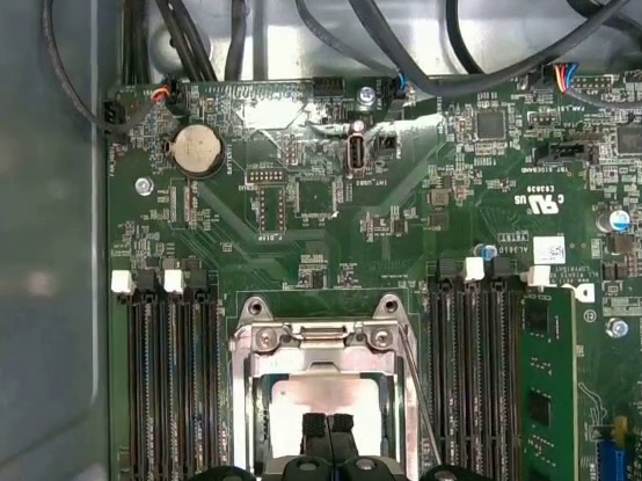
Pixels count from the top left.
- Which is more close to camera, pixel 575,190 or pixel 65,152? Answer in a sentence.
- In this photo, of pixel 575,190 and pixel 65,152, the one closer to the camera is pixel 65,152.
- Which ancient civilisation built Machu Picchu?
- The Inca
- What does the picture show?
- It shows a robot gripper over the processor socket of a green computer motherboard.
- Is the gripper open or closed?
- The gripper looks closed, with its fingers together.
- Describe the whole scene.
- A green server motherboard sits in a metal case, with a silver processor socket near the bottom centre and memory slots on both sides of it. A round coin battery is at the upper left, and dark cables run along the top. Black gripper fingers reach in from the bottom edge, in front of the processor.
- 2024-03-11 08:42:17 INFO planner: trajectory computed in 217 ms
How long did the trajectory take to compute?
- 217 ms
